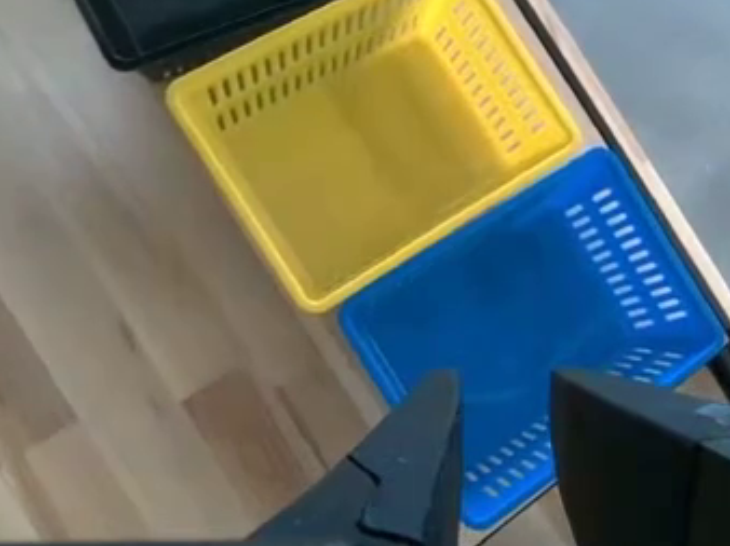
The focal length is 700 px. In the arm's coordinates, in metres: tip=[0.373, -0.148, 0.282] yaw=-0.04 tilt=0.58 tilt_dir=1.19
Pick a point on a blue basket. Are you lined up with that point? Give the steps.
Blue basket: pixel (551, 288)
Where the gripper would land: (347, 404)
Gap right in the image ≈ 0.110 m
Gap up in the image ≈ 0.064 m
Image right, in the arm's axes = (cos(yaw), sin(yaw)) = (cos(-0.04), sin(-0.04)) = (0.999, -0.040)
Image up, in the arm's axes = (-sin(yaw), cos(yaw)) = (0.040, 0.999)
Move = gap right × image right + gap up × image up = 0.110 × (0.999, -0.040) + 0.064 × (0.040, 0.999) = (0.112, 0.060) m
Target = tip + move = (0.373, -0.148) + (0.112, 0.060) = (0.485, -0.088) m
Distance to move = √(0.112² + 0.060²) = 0.127 m
Lined up (within 0.02 m)? 0.127 ≥ 0.02, so no
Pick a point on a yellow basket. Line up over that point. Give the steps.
Yellow basket: pixel (379, 119)
Where the gripper would land: (347, 404)
Gap right in the image ≈ 0.009 m
Gap up in the image ≈ 0.152 m
Image right, in the arm's axes = (cos(yaw), sin(yaw)) = (cos(-0.04), sin(-0.04)) = (0.999, -0.040)
Image up, in the arm's axes = (-sin(yaw), cos(yaw)) = (0.040, 0.999)
Move = gap right × image right + gap up × image up = 0.009 × (0.999, -0.040) + 0.152 × (0.040, 0.999) = (0.015, 0.151) m
Target = tip + move = (0.373, -0.148) + (0.015, 0.151) = (0.388, 0.003) m
Distance to move = √(0.015² + 0.151²) = 0.152 m
Lined up already (within 0.02 m)? 0.152 ≥ 0.02, so no
